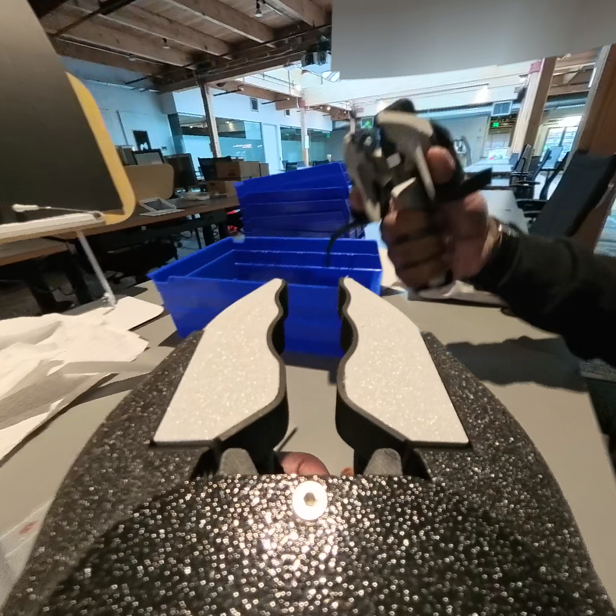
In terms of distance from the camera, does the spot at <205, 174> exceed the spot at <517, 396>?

yes

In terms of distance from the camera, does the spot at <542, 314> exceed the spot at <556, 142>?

no

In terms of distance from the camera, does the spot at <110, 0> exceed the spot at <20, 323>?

yes

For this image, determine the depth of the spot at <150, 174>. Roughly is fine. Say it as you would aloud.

six feet

